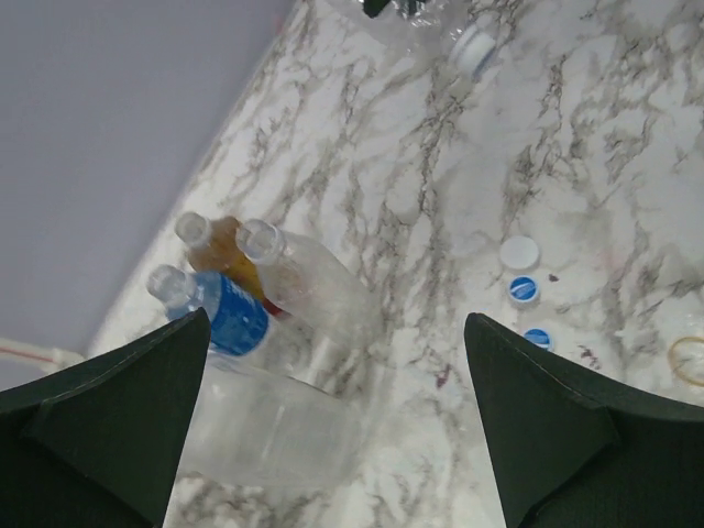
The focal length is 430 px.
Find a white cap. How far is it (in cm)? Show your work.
Pixel: (519, 253)
Edge pixels: (499, 254), (539, 254)
Span in pixels = 539 − 499 = 40 px
Actual span ≈ 3.9 cm
Distance from the camera = focal length × actual span ÷ span in pixels = 430 × 3.9 ÷ 40 = 41.9 cm
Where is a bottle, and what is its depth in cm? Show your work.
Pixel: (306, 281)
Edge pixels: (288, 313), (328, 251)
Span in pixels = √((328 − 288)² + (313 − 251)²) = 74 px
Actual span ≈ 6.5 cm
Distance from the camera = focal length × actual span ÷ span in pixels = 430 × 6.5 ÷ 74 = 37.8 cm
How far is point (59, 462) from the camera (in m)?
0.075
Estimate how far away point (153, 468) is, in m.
0.108
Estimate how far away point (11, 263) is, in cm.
53.4
